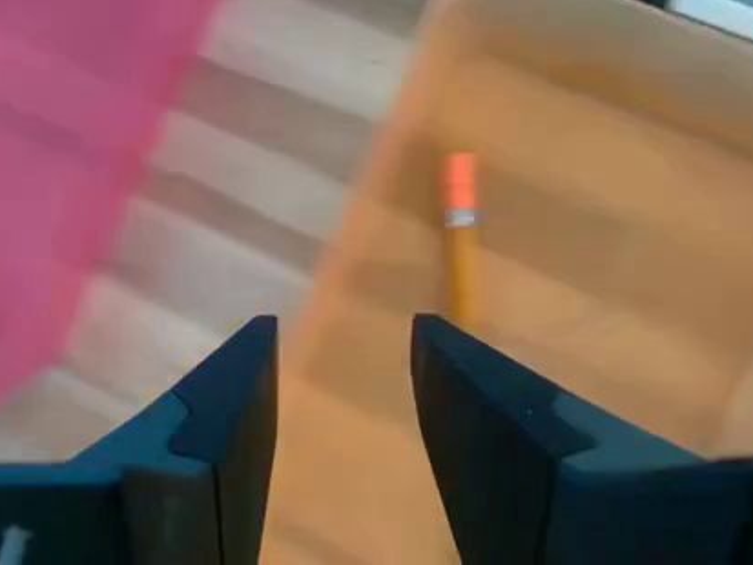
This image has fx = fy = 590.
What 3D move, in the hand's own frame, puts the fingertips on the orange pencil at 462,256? The gripper should go 6.0 centimeters right, 4.0 centimeters down and 14.0 centimeters forward.
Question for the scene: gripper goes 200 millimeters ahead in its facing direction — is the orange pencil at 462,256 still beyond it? No
